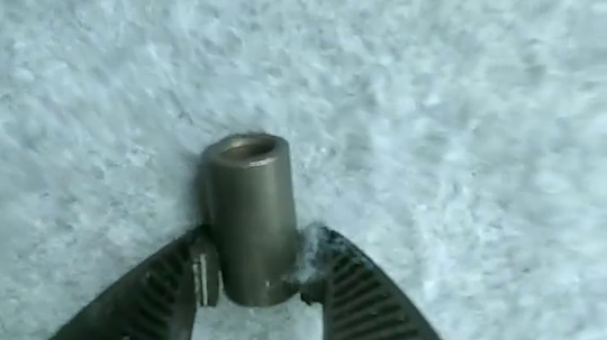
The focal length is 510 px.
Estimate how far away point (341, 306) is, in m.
0.096
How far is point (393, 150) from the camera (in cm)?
11.1
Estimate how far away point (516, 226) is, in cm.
11.8
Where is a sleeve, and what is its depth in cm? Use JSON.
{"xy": [250, 218], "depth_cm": 10.2}
